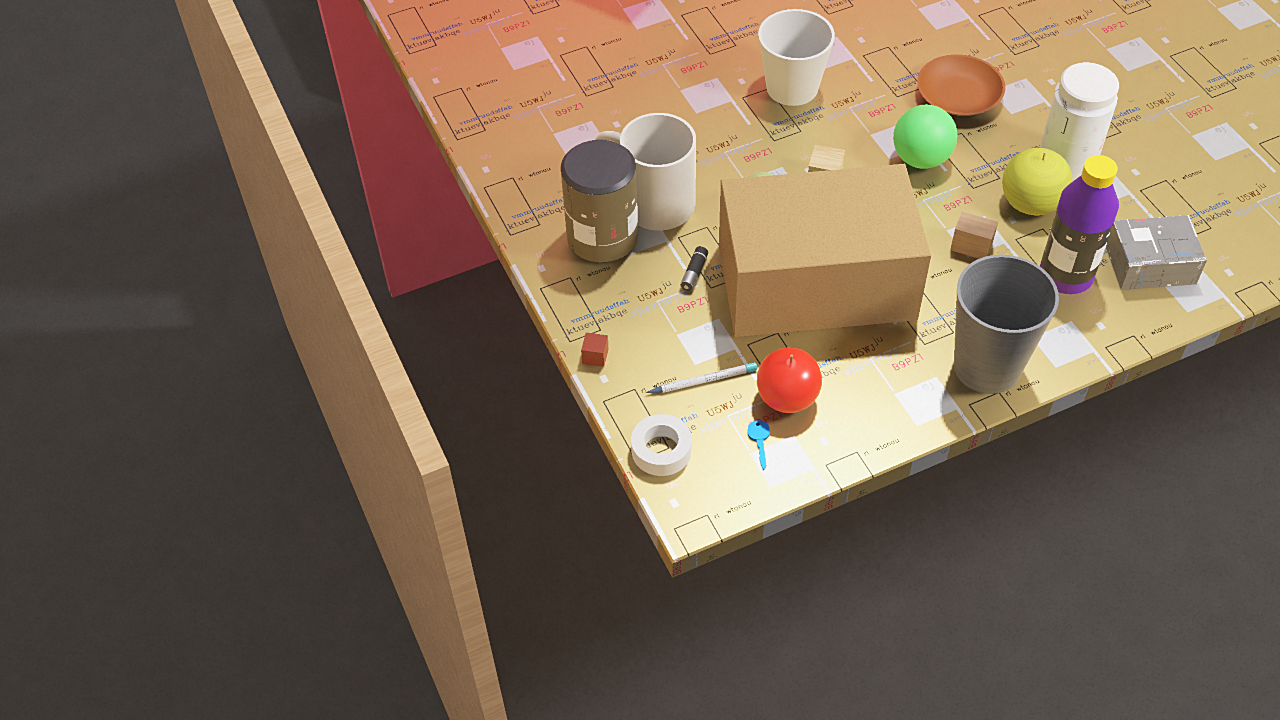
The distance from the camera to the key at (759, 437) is 139 centimetres.
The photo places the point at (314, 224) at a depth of 117 centimetres.
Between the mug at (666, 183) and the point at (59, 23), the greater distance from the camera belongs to the point at (59, 23).
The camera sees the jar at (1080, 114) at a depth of 150 centimetres.
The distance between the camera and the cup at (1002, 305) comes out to 142 centimetres.
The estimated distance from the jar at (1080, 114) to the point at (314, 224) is 78 centimetres.
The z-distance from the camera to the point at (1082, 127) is 151 centimetres.
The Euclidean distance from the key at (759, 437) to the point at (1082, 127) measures 47 centimetres.
